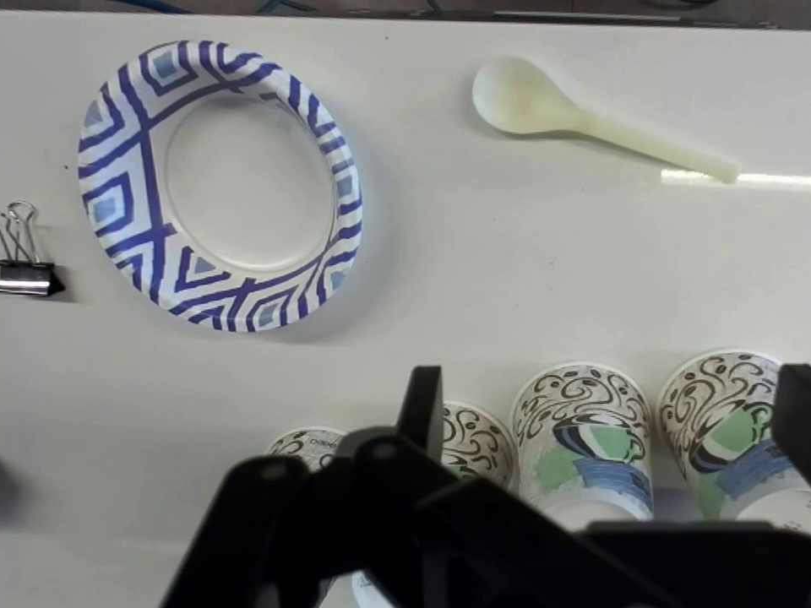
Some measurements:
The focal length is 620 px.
(1) Would a rightward swipe starting at the cup at pixel (715, 406), as seen by the camera, head toward the spoon at pixel (519, 100)?
Solution: No.
(2) When shrinking the frame from the left edge only, which survives the crop longest, the cup at pixel (715, 406) or the spoon at pixel (519, 100)?
Solution: The cup.
(3) If one arm comes in from the left edge of the photo and another from the right, which arm is farther from the patterned paper plate at pixel (185, 74), right or left?
Solution: Right.
(4) After mirroring the image left-to-right, is the patterned paper plate at pixel (185, 74) on the left or right side?
Solution: Right.
